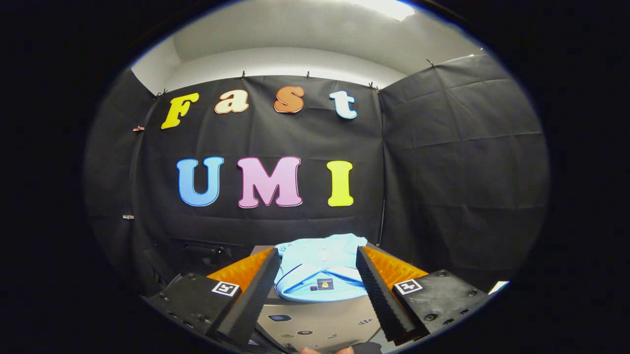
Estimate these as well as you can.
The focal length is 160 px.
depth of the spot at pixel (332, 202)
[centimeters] The spot at pixel (332, 202) sits about 92.7 cm away.
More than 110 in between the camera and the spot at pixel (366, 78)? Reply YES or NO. NO
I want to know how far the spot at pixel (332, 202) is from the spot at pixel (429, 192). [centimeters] That's roughly 55.0 cm.
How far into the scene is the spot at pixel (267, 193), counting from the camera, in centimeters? About 84.5 cm from the camera.
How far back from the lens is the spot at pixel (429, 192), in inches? 27.4 in or so.
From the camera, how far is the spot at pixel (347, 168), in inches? Depth: 38.0 in.
